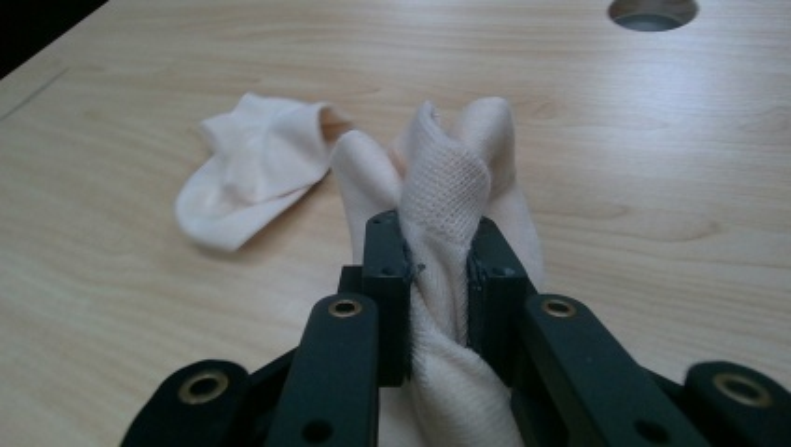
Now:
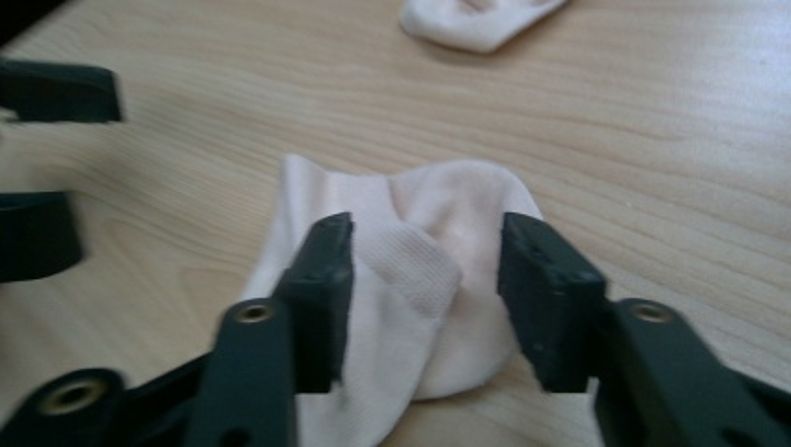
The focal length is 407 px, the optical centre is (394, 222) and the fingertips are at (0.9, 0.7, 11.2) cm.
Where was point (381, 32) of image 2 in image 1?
[162, 215]
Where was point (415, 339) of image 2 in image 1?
out of view
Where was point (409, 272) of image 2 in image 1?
out of view
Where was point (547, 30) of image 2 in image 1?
[294, 219]
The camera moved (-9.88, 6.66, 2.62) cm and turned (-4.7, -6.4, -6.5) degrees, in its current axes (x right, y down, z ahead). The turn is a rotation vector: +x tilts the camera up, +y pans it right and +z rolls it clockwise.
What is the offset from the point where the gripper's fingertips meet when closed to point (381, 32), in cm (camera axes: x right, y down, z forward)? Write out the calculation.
Same point in image 1: (162, 215)
Lens distortion: small
Without the rotation = (162, 215) rotated by (4.7, 6.4, 6.5) degrees = (221, 160)
Parallax in x = 221 - 381 = -160 px
Pixels from centre = 221 - 394 = -173 px
Depth = (focal length * move right - pixels from centre * move ahead) / parallax = (407 * (-9.88) - (-173) * 2.62) / (-160) = (-4021.16 - (-453.26)) / (-160) = -3567.9 / (-160) = 22.3 cm
Right of the camera = (x - centre x) * depth / focal length = (381 - 394) * 22.3 / 407 = -0.7 cm
Down from the camera = (y - centre y) * depth / focal length = (32 - 222) * 22.3 / 407 = -10.4 cm
Offset = (right, down, depth) - fingertips = (-0.7, -10.4, 22.3) - (0.9, 0.7, 11.2) = (-1.6, -11.1, 11.1) cm
Would closing now pinch that exact spot? no
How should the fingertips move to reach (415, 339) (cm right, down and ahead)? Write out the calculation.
Same point in image 1: out of view, so can't triangulate
Depth ~ 10.2 cm
Right of the camera = (x - centre x) * depth / focal length = (415 - 394) * 10.2 / 407 = 0.5 cm
Down from the camera = (y - centre y) * depth / focal length = (339 - 222) * 10.2 / 407 = 2.9 cm
Offset = (right, down, depth) - fingertips = (0.5, 2.9, 10.2) - (0.9, 0.7, 11.2) = (-0.4, 2.2, -1.0) cm
Would closing now pinch that exact spot? no
